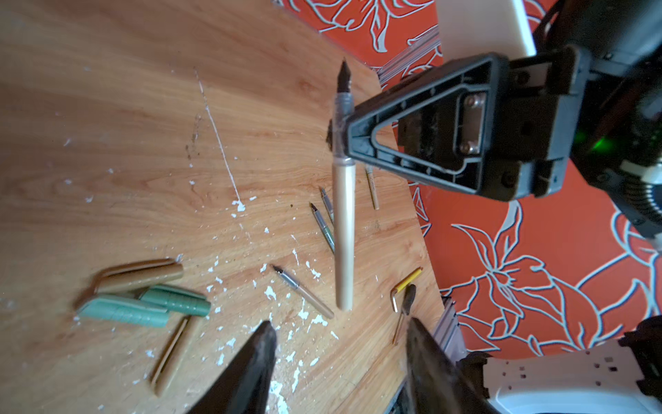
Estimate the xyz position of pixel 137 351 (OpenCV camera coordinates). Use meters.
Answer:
(-0.164, 0.117, 0.191)

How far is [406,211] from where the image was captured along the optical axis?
650 millimetres

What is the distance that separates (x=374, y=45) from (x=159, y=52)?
58.3 centimetres

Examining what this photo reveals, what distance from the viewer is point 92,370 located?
172mm

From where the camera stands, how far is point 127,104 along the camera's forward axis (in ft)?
0.753

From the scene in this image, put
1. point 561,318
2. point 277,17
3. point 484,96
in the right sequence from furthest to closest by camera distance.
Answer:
1. point 561,318
2. point 277,17
3. point 484,96

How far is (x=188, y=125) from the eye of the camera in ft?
0.877

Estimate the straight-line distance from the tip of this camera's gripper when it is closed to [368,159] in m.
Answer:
0.072

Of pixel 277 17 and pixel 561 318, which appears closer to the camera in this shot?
pixel 277 17

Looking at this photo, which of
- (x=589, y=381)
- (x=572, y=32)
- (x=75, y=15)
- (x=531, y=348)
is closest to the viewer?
(x=572, y=32)

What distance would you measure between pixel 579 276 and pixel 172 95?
86.9 cm

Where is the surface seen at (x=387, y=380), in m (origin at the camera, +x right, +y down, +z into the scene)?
(0.089, 0.297, 0.408)

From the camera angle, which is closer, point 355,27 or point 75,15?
point 75,15

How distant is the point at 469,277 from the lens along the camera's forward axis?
70.6 centimetres

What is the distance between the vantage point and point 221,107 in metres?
0.306

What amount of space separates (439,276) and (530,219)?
297 millimetres

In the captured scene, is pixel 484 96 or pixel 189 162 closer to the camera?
pixel 484 96

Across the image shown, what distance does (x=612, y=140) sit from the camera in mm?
151

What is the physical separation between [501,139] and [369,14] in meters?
0.605

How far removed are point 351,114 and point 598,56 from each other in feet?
0.502

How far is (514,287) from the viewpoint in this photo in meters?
0.638

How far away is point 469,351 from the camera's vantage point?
2.376 ft

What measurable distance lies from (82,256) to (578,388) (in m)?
0.541

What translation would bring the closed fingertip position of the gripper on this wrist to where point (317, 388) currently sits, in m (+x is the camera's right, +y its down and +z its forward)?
(-0.024, 0.181, 0.210)

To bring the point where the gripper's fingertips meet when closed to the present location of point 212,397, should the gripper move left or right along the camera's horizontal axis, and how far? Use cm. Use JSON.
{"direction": "left", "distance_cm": 3.1}

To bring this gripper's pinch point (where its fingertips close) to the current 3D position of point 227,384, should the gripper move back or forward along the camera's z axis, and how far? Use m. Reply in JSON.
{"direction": "back", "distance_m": 0.030}

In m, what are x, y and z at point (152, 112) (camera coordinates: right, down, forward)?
(-0.194, -0.085, 0.244)
